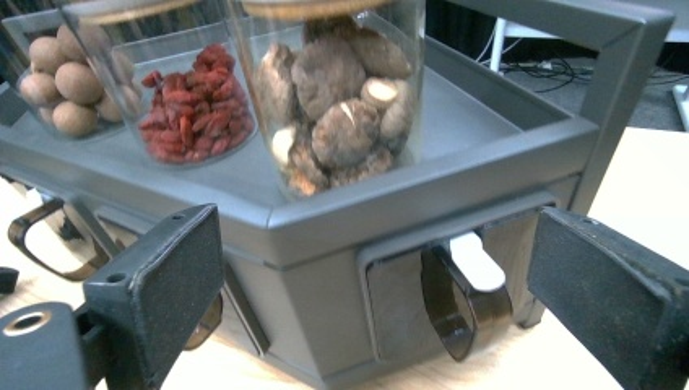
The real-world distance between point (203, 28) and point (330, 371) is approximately 17.2 cm.
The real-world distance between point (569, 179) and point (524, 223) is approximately 2.6 cm.
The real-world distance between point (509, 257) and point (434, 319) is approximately 4.3 cm.
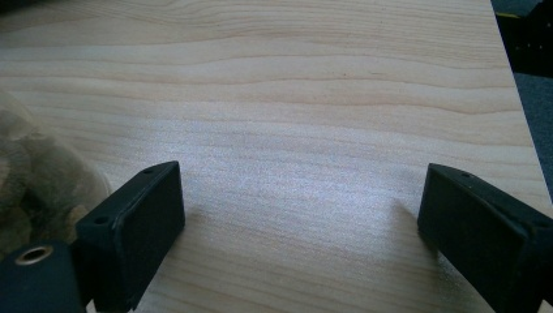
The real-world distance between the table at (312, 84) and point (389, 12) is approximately 7.0 cm.
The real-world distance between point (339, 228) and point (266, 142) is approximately 4.4 cm.
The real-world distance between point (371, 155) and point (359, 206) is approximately 2.3 cm.
